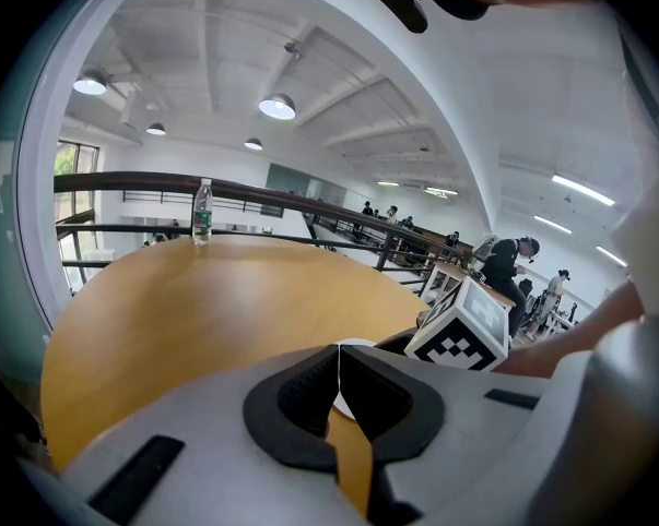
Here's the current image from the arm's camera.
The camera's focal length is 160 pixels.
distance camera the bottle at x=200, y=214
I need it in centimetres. Approximately 45.3 cm.
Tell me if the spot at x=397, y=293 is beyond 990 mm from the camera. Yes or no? no
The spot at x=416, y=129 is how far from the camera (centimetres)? Approximately 304.4 cm.
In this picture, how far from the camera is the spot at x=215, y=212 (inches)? 197.3 in from the camera.
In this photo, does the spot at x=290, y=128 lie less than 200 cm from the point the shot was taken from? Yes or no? no
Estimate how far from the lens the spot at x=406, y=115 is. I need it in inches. The depth is 106.8 in.
